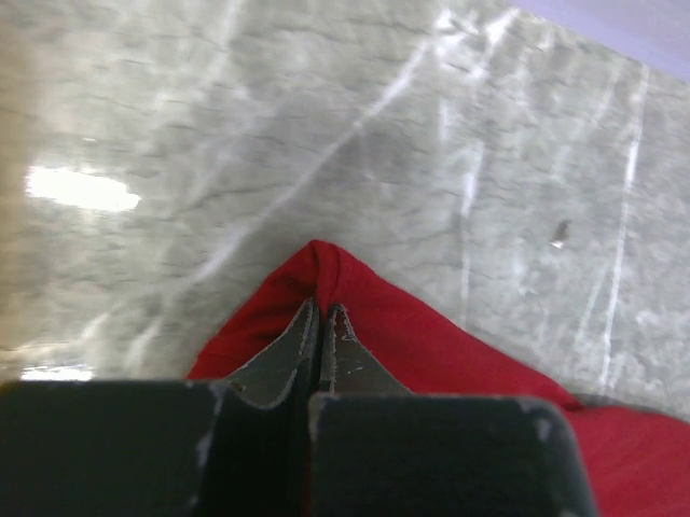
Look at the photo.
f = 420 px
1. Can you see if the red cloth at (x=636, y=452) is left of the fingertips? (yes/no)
no
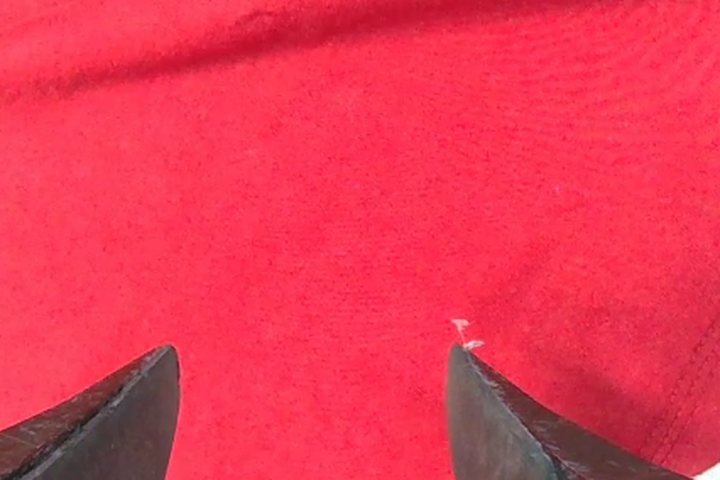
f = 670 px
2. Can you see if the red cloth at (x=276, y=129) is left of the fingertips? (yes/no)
yes
